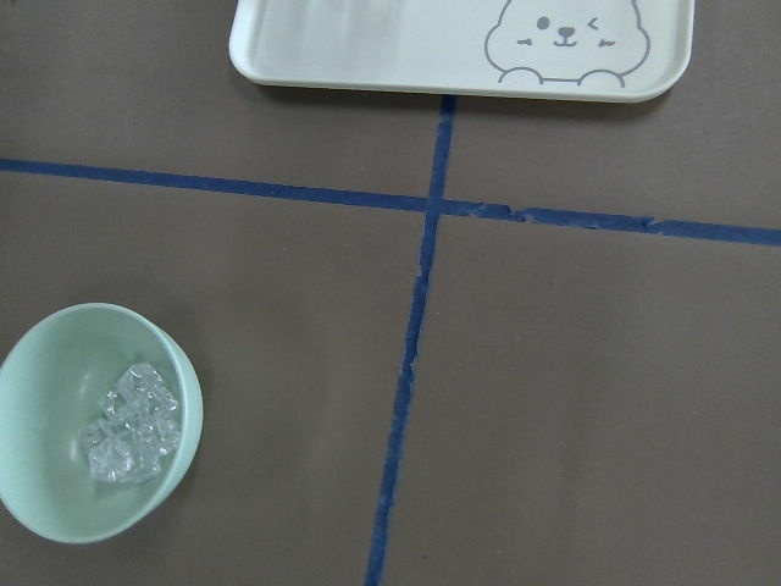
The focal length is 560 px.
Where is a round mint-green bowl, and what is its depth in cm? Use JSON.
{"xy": [66, 363], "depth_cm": 36.9}
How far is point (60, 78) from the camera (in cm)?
45.3
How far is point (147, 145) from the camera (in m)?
0.422
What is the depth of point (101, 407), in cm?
37.4
